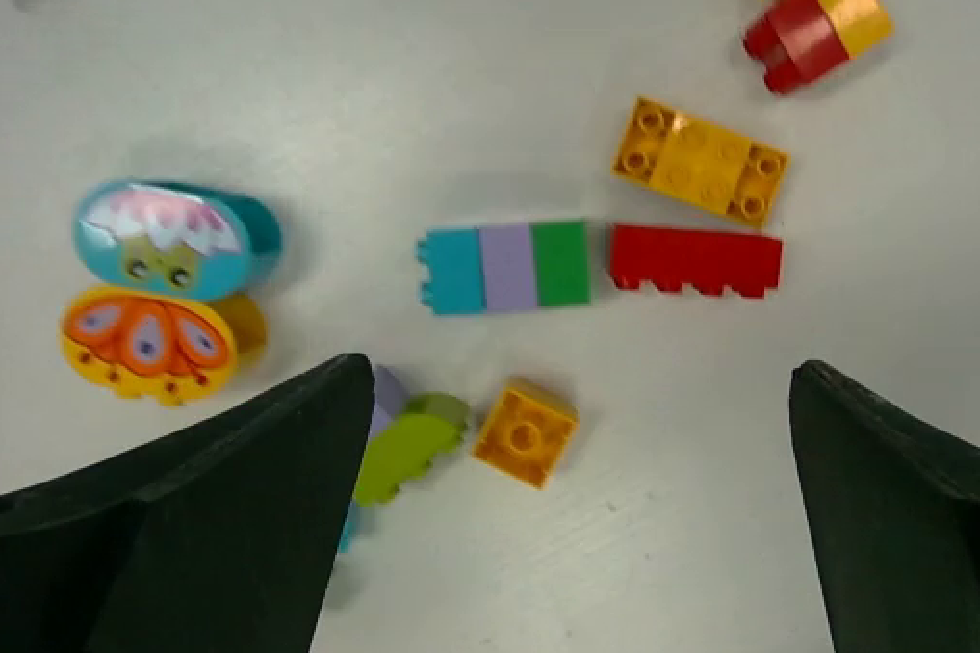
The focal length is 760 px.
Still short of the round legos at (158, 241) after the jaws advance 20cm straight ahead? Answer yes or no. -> No
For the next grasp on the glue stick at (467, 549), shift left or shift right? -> No glue stick visible
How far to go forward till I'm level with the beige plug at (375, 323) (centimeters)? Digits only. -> No beige plug visible
